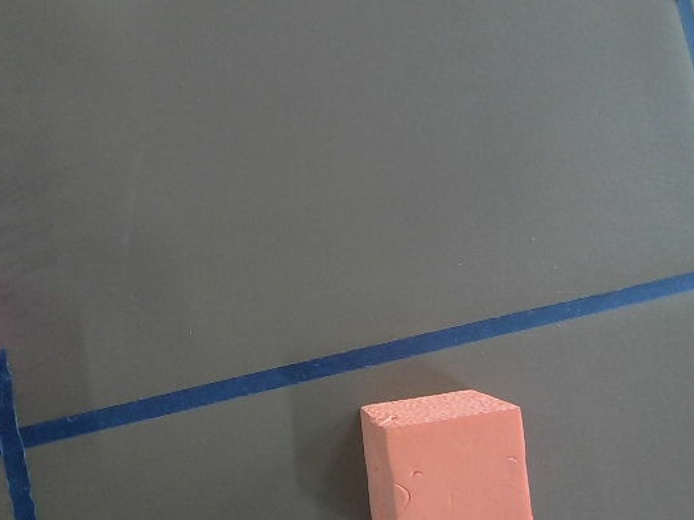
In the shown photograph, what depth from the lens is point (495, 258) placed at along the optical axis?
1.053 ft

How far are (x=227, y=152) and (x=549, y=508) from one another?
0.24 metres

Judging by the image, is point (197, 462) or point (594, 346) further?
point (594, 346)

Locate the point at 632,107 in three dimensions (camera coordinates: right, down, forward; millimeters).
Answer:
(160, -86, 340)

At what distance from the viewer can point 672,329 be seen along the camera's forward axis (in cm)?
33.1

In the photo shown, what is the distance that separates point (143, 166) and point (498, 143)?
0.599ft

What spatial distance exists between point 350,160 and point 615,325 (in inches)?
6.61

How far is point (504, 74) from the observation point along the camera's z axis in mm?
331

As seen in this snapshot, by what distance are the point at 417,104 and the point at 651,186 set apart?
13.9 centimetres

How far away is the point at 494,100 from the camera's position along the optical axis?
329mm

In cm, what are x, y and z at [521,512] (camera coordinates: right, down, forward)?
(7.1, 10.3, 24.5)

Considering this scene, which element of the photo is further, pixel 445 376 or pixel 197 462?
pixel 445 376

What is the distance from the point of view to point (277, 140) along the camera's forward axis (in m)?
0.31

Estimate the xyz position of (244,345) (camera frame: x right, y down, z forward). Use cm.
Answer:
(-5.0, 4.2, 30.0)

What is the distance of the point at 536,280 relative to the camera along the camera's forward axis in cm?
32.3

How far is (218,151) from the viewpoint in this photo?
30.7cm

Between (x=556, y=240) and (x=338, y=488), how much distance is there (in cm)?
17.1

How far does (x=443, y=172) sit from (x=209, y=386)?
0.16m

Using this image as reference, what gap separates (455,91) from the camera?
326mm

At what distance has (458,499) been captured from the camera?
0.798ft
